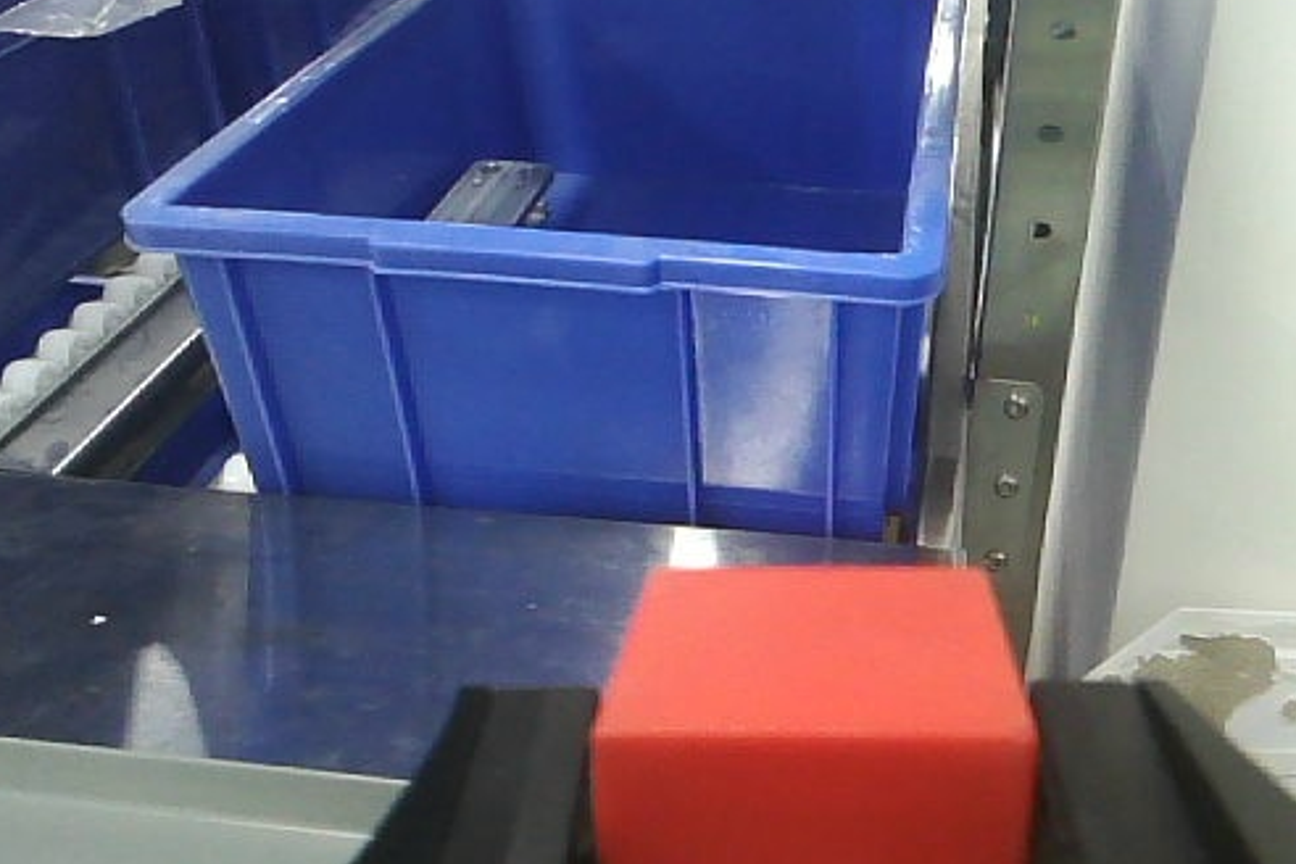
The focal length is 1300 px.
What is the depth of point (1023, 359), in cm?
70.2
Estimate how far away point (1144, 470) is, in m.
0.817
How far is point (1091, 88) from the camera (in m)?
0.638
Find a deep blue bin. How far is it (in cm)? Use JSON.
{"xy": [696, 346], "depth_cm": 56.6}
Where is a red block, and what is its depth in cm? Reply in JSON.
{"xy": [815, 733], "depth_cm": 8.9}
